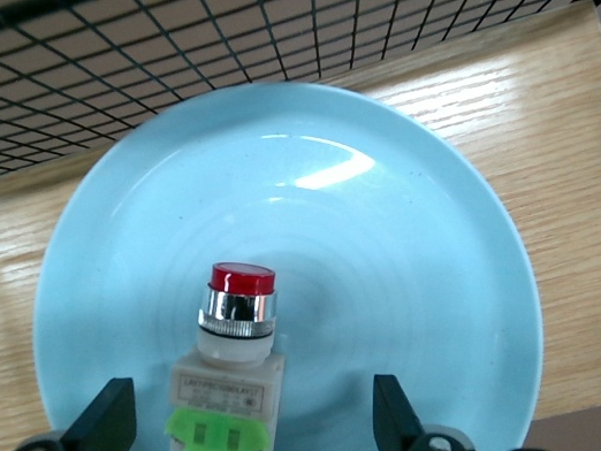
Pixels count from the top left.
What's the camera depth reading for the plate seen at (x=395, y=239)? Looks like 0.172 metres.
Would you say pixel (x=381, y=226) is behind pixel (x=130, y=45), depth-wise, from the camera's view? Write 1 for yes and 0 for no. 1
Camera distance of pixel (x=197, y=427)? 0.151 metres from the camera.
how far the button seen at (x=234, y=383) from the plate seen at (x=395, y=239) It's about 0.079 metres.
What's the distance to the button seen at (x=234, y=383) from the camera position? It's about 0.150 metres away.
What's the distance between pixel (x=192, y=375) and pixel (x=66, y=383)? About 0.056 metres apart.
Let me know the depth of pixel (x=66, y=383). Maybe 0.167 metres.
